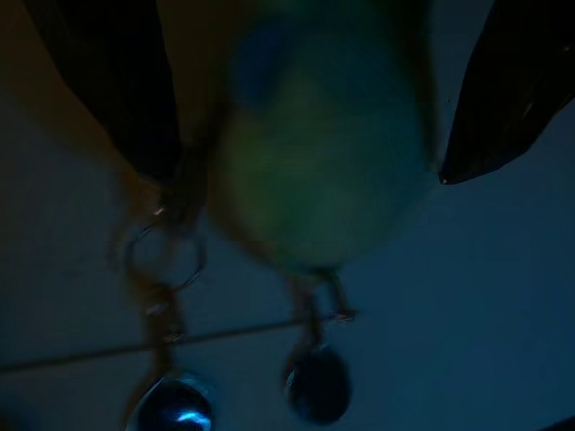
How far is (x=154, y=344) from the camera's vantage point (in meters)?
0.12

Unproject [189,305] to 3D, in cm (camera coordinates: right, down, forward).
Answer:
(-2.9, 2.7, 12.5)

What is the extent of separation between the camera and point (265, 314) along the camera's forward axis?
0.13 metres

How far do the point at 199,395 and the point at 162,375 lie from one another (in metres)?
0.01

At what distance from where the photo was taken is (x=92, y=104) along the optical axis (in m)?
0.08

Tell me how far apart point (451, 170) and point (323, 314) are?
2.43 inches

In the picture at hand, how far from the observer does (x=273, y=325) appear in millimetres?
135

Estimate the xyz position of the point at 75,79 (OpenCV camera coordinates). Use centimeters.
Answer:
(-3.8, -2.4, 7.6)

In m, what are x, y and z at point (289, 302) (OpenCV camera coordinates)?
(0.000, 0.028, 0.136)

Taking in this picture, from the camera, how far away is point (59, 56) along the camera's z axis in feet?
0.24

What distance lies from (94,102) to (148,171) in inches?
0.82

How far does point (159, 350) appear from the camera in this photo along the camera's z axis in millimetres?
122

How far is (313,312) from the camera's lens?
14.0cm

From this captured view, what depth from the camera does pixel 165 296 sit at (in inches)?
4.84

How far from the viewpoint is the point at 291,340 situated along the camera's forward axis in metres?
0.14
